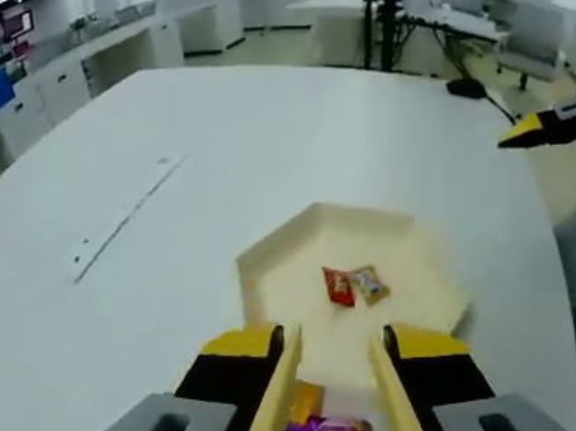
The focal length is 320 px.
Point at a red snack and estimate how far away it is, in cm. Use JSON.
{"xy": [338, 281], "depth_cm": 29.0}
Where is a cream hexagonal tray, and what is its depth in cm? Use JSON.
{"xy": [330, 235], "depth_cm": 35.7}
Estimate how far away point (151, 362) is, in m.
0.24
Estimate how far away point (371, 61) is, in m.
1.91
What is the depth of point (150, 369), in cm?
23.2
